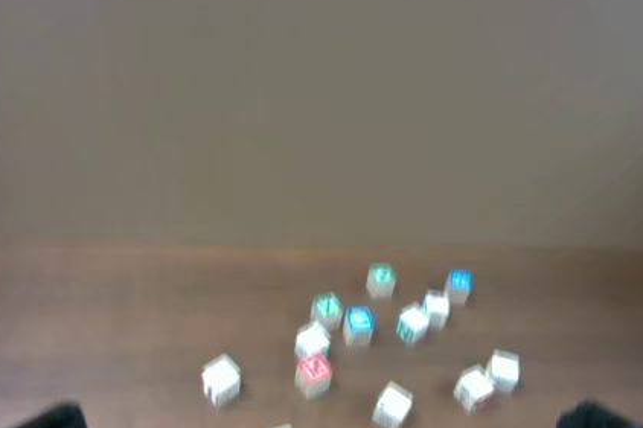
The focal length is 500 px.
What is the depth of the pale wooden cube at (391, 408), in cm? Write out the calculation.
Actual size ≈ 4.8 cm
Edges: (381, 427), (402, 388)
Size in the image = sqrt((402 - 381)^2 + (427 - 388)^2) = 44 px
Depth = focal length * actual size / size in the image = 500 * 4.8 / 44 = 54.5 cm
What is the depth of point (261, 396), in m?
0.550
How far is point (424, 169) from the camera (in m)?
0.705
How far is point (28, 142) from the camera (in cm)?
59.5
